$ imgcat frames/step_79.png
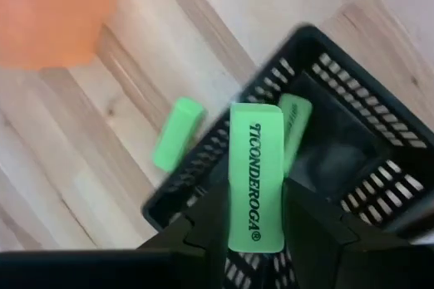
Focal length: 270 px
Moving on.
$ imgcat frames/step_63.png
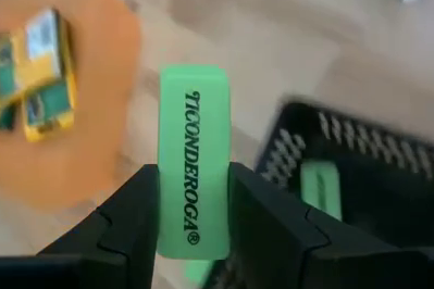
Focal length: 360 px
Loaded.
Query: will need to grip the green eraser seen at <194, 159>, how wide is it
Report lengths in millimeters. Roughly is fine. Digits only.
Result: 20
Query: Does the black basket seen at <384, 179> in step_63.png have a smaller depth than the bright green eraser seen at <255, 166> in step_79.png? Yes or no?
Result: no
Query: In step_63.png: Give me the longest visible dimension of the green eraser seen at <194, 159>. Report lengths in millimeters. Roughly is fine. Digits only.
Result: 56
